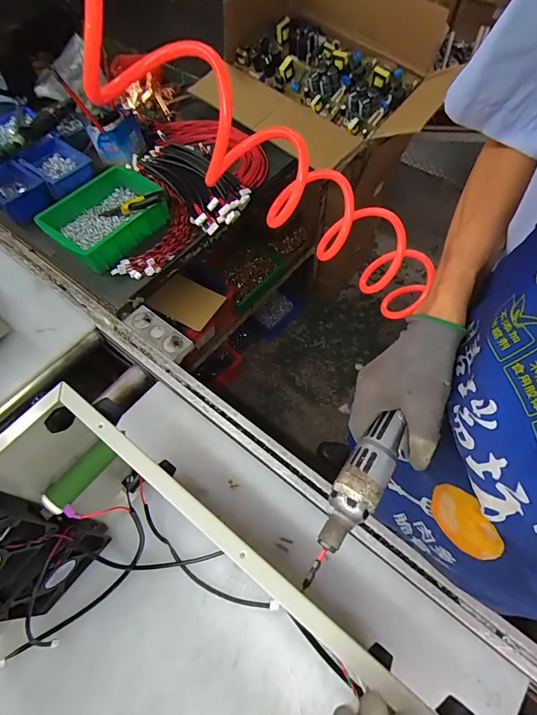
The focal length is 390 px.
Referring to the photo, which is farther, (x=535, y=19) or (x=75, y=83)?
(x=75, y=83)

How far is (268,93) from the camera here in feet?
3.531

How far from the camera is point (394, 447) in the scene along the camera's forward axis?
366 millimetres

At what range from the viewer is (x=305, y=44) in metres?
1.086

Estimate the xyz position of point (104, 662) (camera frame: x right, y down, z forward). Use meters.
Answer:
(-0.218, 0.405, 0.514)

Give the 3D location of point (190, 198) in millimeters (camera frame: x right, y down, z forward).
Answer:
(-192, -392, 956)

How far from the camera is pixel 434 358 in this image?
0.352 meters

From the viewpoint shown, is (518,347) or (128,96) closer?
(518,347)

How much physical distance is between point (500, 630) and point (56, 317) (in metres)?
0.906

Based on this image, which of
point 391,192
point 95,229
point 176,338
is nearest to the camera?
point 176,338

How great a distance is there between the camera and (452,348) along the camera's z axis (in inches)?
13.88

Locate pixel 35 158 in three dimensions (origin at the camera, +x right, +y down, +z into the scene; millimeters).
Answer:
(-564, -483, 938)

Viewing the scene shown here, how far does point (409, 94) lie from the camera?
104.8 centimetres

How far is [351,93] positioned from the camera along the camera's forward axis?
105.1cm

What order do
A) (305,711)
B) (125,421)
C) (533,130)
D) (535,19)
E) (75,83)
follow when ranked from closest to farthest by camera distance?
(535,19) → (533,130) → (305,711) → (125,421) → (75,83)

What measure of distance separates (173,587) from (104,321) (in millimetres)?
498

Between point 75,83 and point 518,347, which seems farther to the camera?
point 75,83

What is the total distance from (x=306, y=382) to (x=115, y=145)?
0.992 metres

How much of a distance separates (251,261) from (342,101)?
1.683 ft

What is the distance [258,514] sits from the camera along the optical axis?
1.995ft

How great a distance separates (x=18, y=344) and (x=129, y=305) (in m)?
0.227

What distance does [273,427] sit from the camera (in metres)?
1.409

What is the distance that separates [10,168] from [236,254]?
65.6 centimetres
